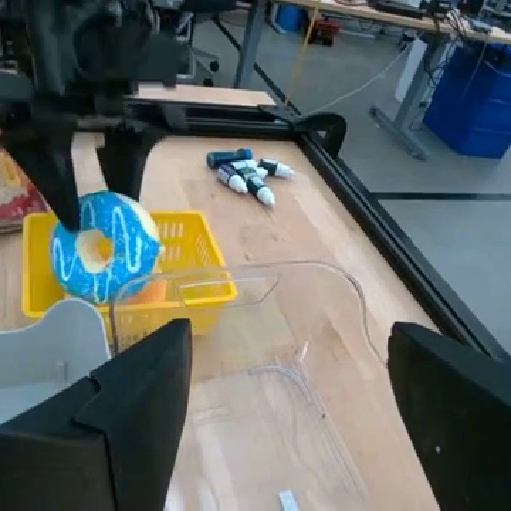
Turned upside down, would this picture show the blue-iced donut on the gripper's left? no
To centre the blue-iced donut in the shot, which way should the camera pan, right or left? left
